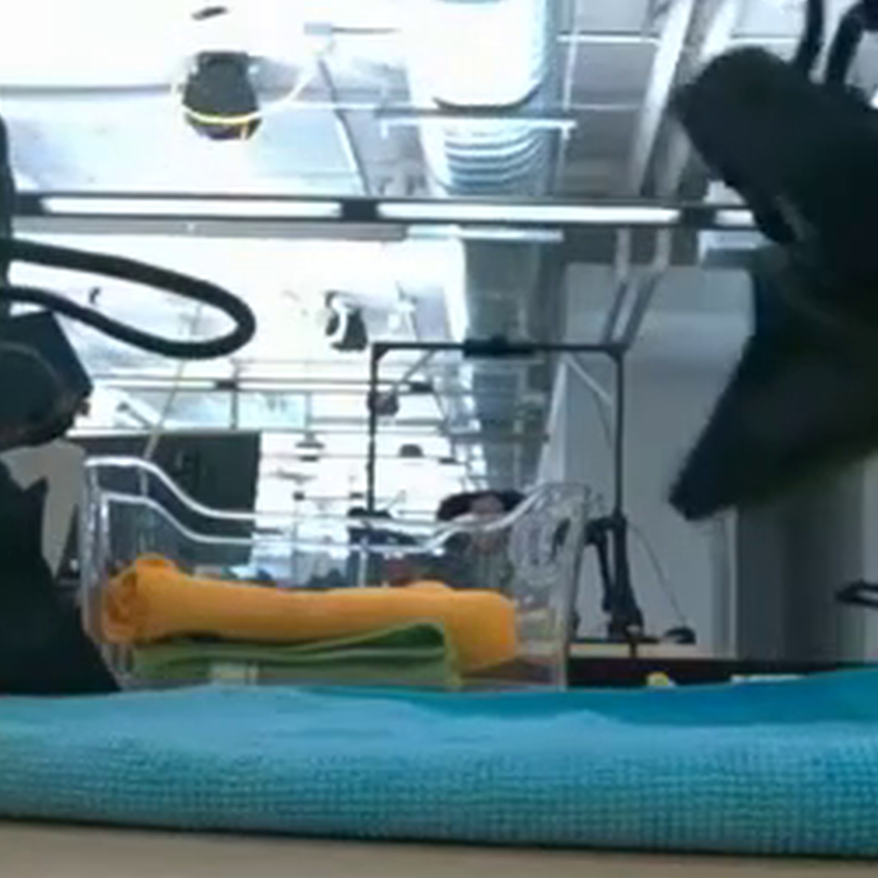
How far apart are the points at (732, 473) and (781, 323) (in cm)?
4.7
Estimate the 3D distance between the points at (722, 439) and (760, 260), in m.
0.05
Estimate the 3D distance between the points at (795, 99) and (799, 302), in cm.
6.3
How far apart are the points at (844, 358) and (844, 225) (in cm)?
5.8
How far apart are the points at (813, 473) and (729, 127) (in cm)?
11.6
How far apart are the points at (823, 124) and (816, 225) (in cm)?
2.4
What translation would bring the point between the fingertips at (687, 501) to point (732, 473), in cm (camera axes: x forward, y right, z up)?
-1.8, 1.1, 0.8
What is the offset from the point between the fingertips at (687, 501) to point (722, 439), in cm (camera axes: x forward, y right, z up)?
-1.3, 0.9, 1.9
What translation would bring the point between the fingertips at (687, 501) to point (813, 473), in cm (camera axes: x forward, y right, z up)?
-0.9, 3.7, 0.9
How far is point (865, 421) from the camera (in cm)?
34.4
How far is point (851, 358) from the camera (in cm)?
31.6
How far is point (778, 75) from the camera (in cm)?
28.1
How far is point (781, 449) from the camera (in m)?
0.34
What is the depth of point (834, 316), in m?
0.31
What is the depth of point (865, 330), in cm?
31.5
